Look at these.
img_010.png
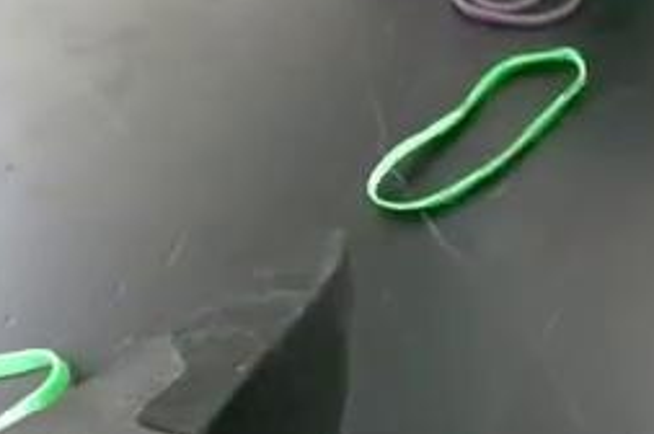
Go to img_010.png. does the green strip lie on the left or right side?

Right.

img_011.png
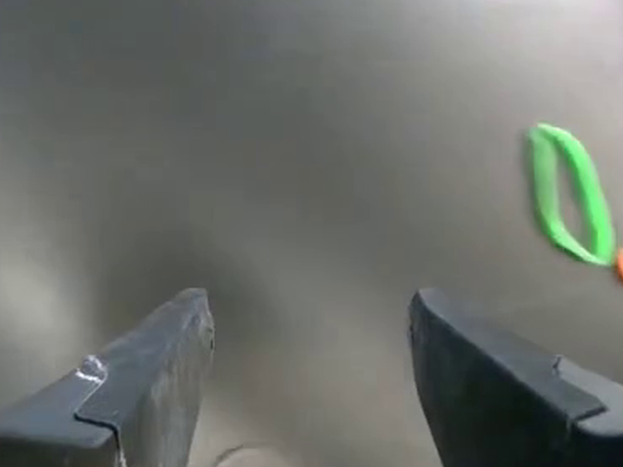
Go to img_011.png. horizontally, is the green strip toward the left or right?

Right.

